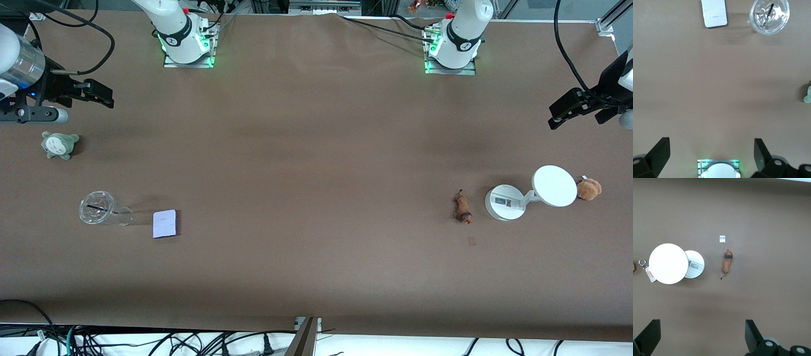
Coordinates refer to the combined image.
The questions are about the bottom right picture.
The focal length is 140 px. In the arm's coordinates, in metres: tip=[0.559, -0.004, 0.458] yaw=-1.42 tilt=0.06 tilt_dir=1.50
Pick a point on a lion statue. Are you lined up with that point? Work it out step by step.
Lion statue: at (726, 263)
Going straight down, the gripper lands at: (716, 274)
Error right in the picture ≈ 0.046 m
Error up in the picture ≈ 0.050 m
Picture right, in the arm's axes = (cos(yaw), sin(yaw)) = (cos(-1.42), sin(-1.42)) = (0.150, -0.989)
Picture up, in the arm's axes = (-sin(yaw), cos(yaw)) = (0.989, 0.150)
Move = error right × picture right + error up × picture up = 0.046 × (0.150, -0.989) + 0.050 × (0.989, 0.150) = (0.056, -0.038) m
Target = tip + move = (0.559, -0.004) + (0.056, -0.038) = (0.615, -0.042) m
Length of the move = √(0.056² + (-0.038)²) = 0.068 m
Lined up (within 0.02 m)? 0.068 ≥ 0.02, so no
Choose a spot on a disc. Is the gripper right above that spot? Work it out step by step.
Disc: at (674, 264)
Going straight down, the gripper lands at: (716, 274)
Error right in the picture ≈ -0.111 m
Error up in the picture ≈ 0.058 m
Picture right, in the arm's axes = (cos(yaw), sin(yaw)) = (cos(-1.42), sin(-1.42)) = (0.150, -0.989)
Picture up, in the arm's axes = (-sin(yaw), cos(yaw)) = (0.989, 0.150)
Move = error right × picture right + error up × picture up = -0.111 × (0.150, -0.989) + 0.058 × (0.989, 0.150) = (0.041, 0.118) m
Target = tip + move = (0.559, -0.004) + (0.041, 0.118) = (0.600, 0.114) m
Length of the move = √(0.041² + 0.118²) = 0.125 m
Lined up (within 0.02 m)? 0.125 ≥ 0.02, so no
